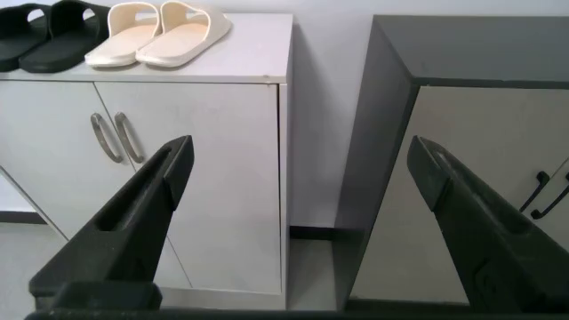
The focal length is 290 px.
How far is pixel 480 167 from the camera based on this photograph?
16.44 inches

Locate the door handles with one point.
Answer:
(123,138)
